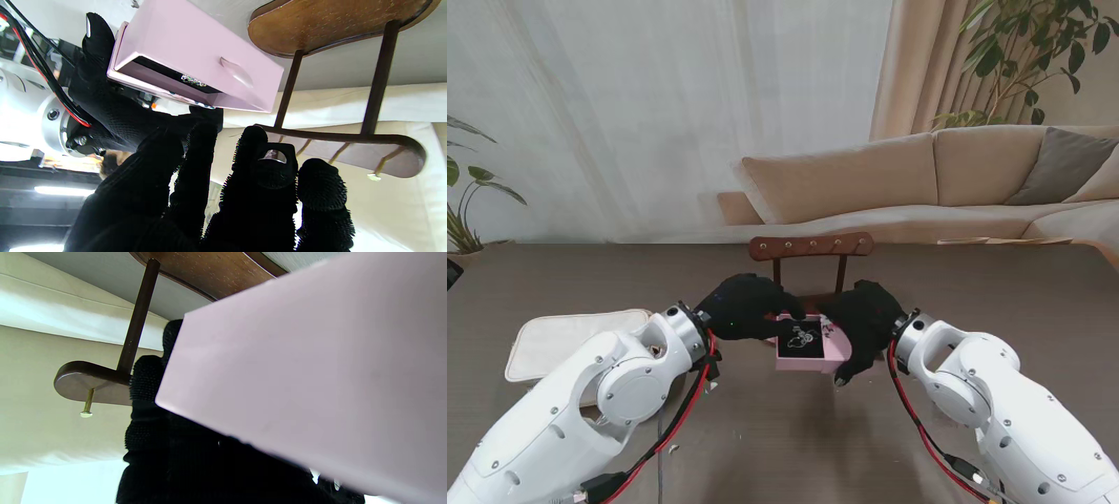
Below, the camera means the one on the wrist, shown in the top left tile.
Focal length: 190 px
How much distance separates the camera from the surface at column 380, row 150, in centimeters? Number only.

19.6

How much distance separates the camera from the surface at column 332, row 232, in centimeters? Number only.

8.1

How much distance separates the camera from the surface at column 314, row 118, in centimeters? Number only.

47.0

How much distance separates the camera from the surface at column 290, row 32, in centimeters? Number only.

31.4

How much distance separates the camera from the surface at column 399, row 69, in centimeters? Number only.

32.3

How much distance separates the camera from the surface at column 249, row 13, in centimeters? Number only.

30.7

